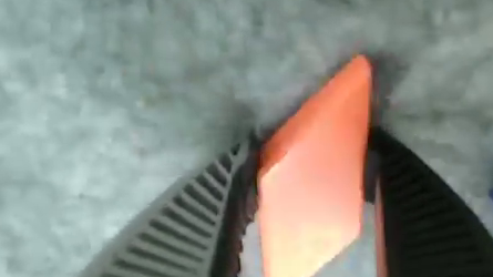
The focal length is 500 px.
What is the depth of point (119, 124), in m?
0.106
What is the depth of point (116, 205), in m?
0.117
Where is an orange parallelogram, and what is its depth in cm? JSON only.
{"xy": [309, 180], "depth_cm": 11.0}
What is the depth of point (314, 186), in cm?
11.1
